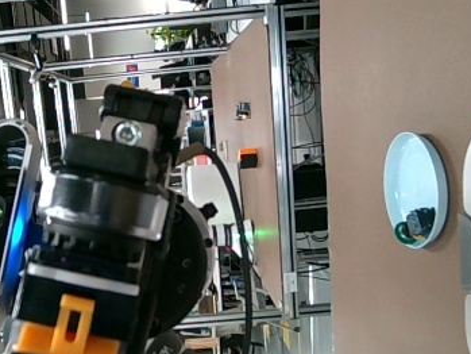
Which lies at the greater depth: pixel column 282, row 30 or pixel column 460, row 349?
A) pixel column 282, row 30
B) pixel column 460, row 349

A

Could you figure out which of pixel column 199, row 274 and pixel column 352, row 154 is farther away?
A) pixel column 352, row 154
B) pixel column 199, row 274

A

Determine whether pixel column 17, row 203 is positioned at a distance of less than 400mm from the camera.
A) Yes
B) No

A

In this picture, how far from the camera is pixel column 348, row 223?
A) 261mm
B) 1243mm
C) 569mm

B

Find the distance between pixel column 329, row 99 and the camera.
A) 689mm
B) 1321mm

B

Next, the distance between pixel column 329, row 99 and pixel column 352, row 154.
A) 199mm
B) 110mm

A

